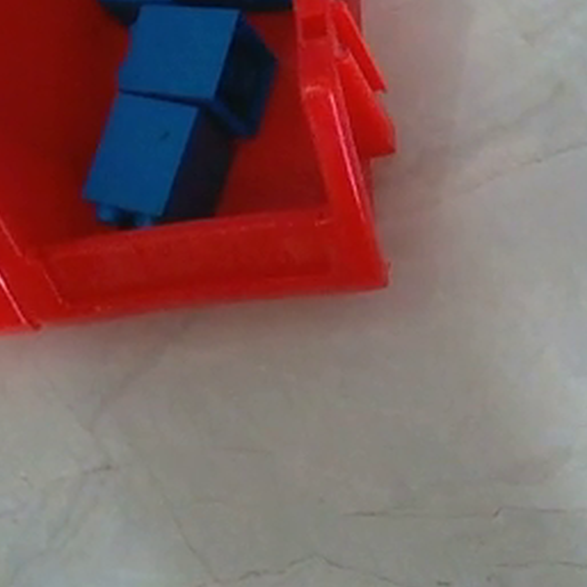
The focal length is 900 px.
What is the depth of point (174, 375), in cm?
31.4
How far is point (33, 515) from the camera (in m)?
0.319
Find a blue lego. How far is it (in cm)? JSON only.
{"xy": [202, 58], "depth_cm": 29.2}
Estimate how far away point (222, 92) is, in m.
0.293
